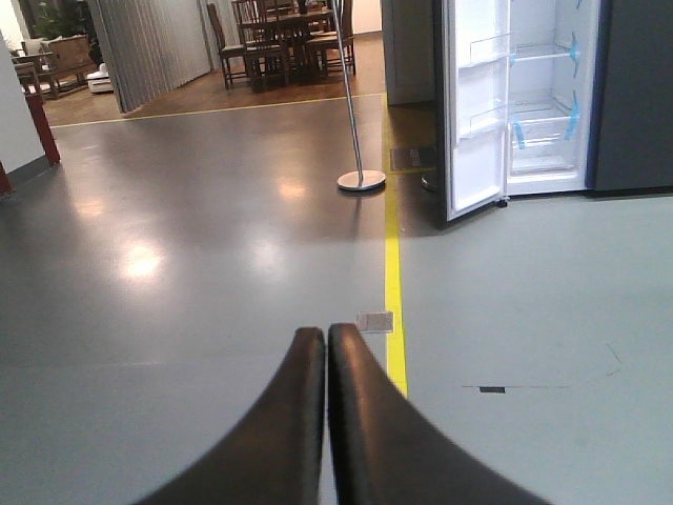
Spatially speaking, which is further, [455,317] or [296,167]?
[296,167]

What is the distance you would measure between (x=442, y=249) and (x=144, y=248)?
1356 millimetres

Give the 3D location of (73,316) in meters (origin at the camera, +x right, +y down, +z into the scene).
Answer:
(-0.930, 0.328, 1.940)

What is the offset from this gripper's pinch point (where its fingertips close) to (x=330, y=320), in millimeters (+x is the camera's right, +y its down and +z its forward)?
(21, 274, 1583)

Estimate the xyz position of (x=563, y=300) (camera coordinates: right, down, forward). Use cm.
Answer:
(74.9, 22.8, 164.4)

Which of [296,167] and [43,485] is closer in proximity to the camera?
[43,485]

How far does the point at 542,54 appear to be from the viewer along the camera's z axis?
254.2 cm

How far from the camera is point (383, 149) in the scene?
3.428m

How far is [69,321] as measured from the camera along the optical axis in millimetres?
1910

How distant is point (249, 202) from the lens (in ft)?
9.308

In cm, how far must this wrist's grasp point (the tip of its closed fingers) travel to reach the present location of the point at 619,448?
127.7

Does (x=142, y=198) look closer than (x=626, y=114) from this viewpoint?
No

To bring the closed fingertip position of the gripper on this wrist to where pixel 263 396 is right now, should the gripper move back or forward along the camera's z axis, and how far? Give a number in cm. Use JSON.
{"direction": "back", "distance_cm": 3.5}

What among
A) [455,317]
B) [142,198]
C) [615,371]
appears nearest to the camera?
[615,371]

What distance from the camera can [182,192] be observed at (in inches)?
123.86

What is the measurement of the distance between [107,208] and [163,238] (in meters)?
0.718

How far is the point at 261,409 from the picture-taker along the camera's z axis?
0.083 m

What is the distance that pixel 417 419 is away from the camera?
7.7 cm

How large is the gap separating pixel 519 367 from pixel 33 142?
12.116 ft

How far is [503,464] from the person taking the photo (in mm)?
1131

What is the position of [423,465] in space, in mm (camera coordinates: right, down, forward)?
(12, 30, 65)

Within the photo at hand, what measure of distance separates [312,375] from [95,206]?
129.39 inches

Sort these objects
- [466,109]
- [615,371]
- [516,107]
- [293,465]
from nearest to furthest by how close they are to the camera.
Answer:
1. [293,465]
2. [615,371]
3. [466,109]
4. [516,107]

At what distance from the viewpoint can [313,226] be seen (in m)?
2.417

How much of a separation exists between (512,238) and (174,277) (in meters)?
1.370

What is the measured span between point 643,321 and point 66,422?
1632 mm

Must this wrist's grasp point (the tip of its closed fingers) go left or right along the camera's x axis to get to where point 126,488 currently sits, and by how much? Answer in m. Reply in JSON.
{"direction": "left", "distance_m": 0.452}
